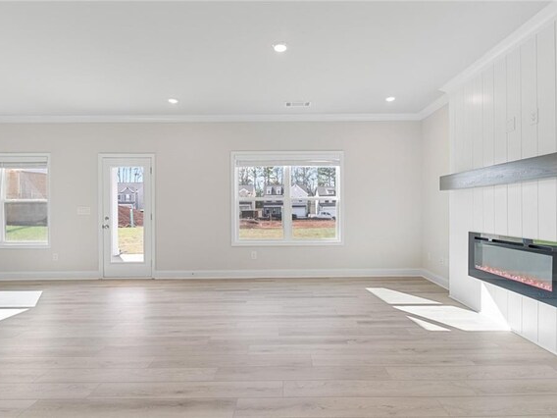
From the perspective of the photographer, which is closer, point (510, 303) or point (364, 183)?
point (510, 303)

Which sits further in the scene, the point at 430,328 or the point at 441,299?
the point at 441,299

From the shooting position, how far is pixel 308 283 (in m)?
5.30

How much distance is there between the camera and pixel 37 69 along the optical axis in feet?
12.3

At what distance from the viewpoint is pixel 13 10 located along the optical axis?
2.65 meters

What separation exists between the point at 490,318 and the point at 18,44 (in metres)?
5.31

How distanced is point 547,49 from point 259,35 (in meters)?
2.36

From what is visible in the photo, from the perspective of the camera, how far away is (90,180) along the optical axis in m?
5.77

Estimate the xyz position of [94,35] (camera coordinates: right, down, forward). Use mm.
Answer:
(-1599, -1507, 3022)

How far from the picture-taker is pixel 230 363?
2629mm

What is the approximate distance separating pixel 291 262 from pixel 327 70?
3158 mm

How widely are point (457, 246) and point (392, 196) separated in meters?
1.68

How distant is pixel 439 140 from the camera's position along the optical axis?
16.5 ft

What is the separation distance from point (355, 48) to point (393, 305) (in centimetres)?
287

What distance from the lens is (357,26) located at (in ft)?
9.37

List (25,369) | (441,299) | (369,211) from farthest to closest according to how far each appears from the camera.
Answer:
(369,211) → (441,299) → (25,369)

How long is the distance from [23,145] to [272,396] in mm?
5975

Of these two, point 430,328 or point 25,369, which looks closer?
point 25,369

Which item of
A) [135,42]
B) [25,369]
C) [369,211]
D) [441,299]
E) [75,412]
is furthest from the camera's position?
[369,211]

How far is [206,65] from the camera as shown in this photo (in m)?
3.64

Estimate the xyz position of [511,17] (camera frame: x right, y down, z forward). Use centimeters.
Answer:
(188, -155, 272)

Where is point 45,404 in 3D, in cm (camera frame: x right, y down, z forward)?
(-144, 121, 215)

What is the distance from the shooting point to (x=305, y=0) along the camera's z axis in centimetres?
251
